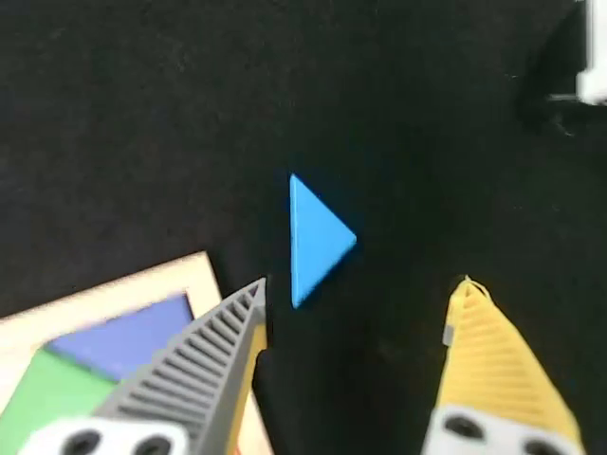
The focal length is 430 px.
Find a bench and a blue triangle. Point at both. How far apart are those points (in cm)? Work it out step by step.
Bench: at (142, 114), depth ≈ 15.8 cm
Blue triangle: at (317, 243), depth ≈ 16.4 cm
Offset across the image ≈ 8.0 cm
Depth offset = 16.4 − 15.8 = 0.6 cm
Total distance = √(offset across the image² + depth offset²) = √(8.0² + 0.6²) = 8.0 cm
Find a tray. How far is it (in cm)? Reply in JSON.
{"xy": [123, 288], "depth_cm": 15.2}
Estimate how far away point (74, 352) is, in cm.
15.0
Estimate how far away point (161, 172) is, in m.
0.157
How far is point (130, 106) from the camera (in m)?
0.157
